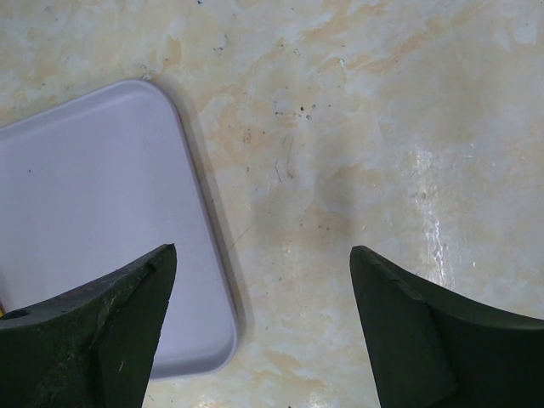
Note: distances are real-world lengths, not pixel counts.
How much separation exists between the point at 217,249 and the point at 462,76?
0.196 metres

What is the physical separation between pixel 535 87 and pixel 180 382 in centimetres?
32.0

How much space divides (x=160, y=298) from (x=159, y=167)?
139 mm

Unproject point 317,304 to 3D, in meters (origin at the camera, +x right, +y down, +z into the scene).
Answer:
(0.032, 0.069, 0.235)

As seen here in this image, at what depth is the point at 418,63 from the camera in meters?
0.203

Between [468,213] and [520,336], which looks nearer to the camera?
[520,336]

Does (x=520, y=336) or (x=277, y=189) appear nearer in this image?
(x=520, y=336)

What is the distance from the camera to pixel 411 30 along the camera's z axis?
201 mm

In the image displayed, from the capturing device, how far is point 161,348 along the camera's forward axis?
0.865 feet

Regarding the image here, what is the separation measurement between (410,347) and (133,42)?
0.256 meters

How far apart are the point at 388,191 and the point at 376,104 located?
0.183 feet

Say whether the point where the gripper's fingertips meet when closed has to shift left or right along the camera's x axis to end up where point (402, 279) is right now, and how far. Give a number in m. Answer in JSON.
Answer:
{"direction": "right", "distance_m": 0.043}

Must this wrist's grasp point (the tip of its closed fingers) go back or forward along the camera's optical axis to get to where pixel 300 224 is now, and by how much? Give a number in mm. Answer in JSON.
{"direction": "forward", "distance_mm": 81}

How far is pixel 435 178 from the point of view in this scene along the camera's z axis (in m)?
0.209

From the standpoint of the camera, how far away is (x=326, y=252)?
9.02 inches

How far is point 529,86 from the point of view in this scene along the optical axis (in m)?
0.192

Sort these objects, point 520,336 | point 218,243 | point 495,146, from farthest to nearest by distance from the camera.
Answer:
point 218,243 > point 495,146 > point 520,336

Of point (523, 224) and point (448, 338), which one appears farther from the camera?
point (523, 224)

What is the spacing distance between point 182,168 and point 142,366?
156mm

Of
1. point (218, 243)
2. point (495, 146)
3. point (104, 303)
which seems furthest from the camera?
point (218, 243)

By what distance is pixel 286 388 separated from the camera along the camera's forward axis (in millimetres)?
249

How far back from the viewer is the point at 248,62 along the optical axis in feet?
0.732

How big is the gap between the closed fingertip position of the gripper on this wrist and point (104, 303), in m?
0.076

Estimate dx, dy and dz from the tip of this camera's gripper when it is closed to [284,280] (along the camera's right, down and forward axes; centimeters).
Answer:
(1.3, 3.2, 8.9)

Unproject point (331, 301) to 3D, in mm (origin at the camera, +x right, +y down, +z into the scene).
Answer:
(41, 66, 233)

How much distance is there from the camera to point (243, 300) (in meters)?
0.246

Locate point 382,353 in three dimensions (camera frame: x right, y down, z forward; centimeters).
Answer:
(3.7, 4.8, 10.9)
